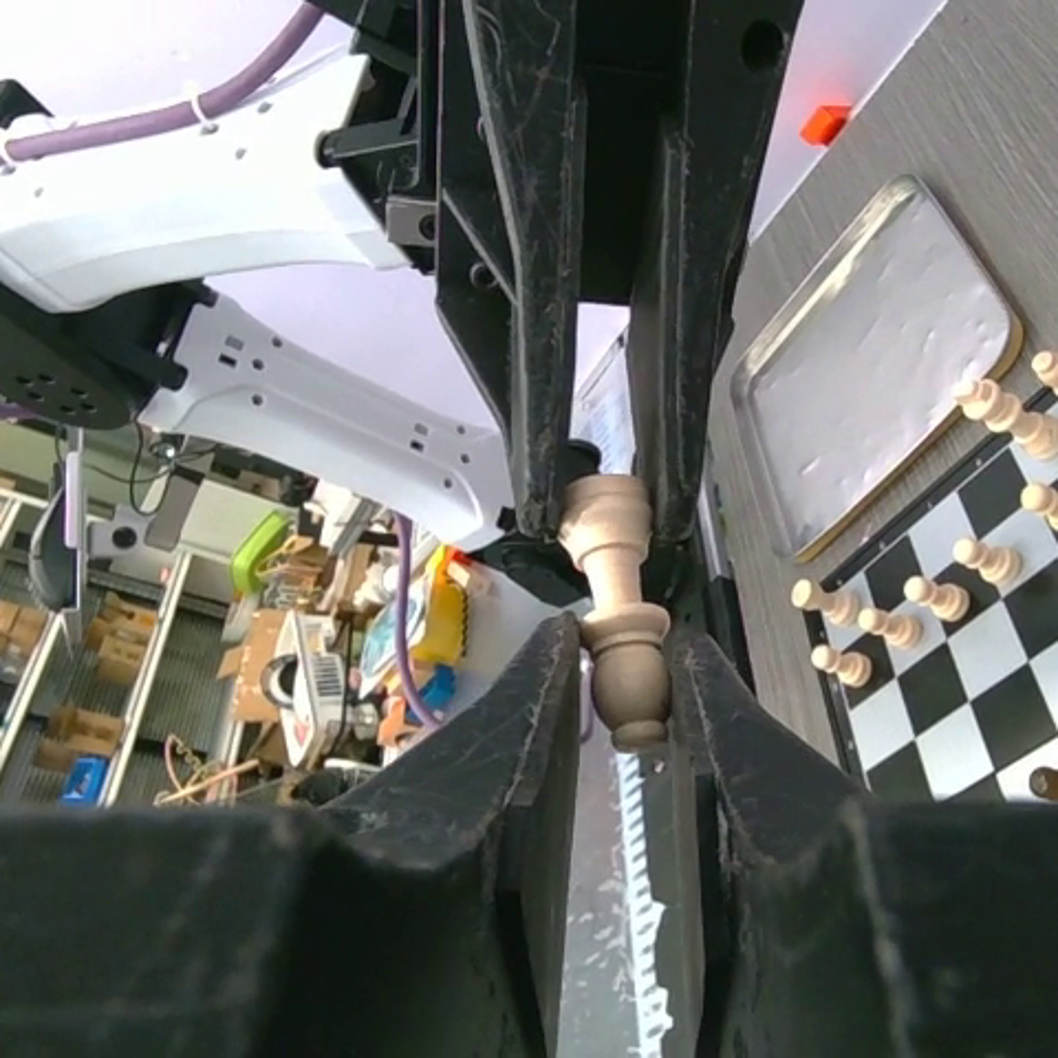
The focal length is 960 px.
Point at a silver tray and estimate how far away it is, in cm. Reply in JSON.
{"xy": [895, 325], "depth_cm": 53.9}
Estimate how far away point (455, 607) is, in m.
0.996
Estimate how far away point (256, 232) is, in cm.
34.1
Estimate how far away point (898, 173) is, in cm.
59.1
